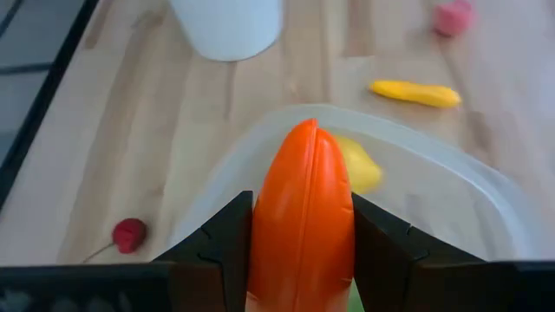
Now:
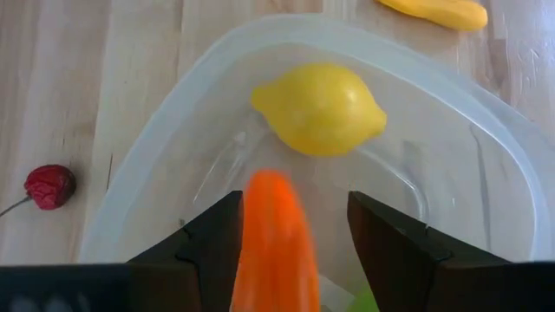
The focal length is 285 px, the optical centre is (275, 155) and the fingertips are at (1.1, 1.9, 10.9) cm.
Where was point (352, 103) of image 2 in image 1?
[353, 161]
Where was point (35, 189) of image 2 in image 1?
[118, 235]
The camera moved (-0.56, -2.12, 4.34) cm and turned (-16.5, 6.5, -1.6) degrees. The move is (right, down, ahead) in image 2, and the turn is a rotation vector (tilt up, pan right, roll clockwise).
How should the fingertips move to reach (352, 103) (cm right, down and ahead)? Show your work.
Match in image 1: (353, 161)
Lens distortion: small
With the camera's turn undone = (353, 161) rotated by (16.5, -6.5, 1.6) degrees = (322, 80)
Parallax in x = 322 - 352 = -30 px
Pixels from centre = 322 - 275 = 47 px
Depth = (focal length × move right - pixels from centre × move ahead) / parallax = (285 × (-0.56) - 47 × 4.34) / (-30) = (-159.6 - 203.98) / (-30) = -363.58 / (-30) = 12.1 cm
Right of the camera = (x - centre x) × depth / focal length = (352 - 275) × 12.1 / 285 = 3.3 cm
Down from the camera = (y - centre y) × depth / focal length = (103 - 155) × 12.1 / 285 = -2.2 cm
From the fingertips = (right, down, depth) - fingertips = (3.3, -2.2, 12.1) - (1.1, 1.9, 10.9) = (2.2, -4.1, 1.2) cm
Between the fingers? no
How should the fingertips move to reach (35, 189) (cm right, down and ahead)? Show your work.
Match in image 1: (118, 235)
Lens distortion: small
With the camera's turn undone = (118, 235) rotated by (16.5, -6.5, 1.6) degrees = (79, 148)
Parallax in x = 79 - 35 = 44 px
Pixels from centre = 79 - 275 = -196 px
Depth = (focal length × move right - pixels from centre × move ahead) / parallax = (285 × (-0.56) - (-196) × 4.34) / 44 = (-159.6 - (-850.64)) / 44 = 691.04 / 44 = 15.7 cm
Right of the camera ≈ -13.5 cm
Down from the camera ≈ 1.9 cm
From the fingertips = (right, down, depth) - fingertips = (-13.5, 1.9, 15.7) - (1.1, 1.9, 10.9) = (-14.6, 0.0, 4.8) cm
Between the fingers? no
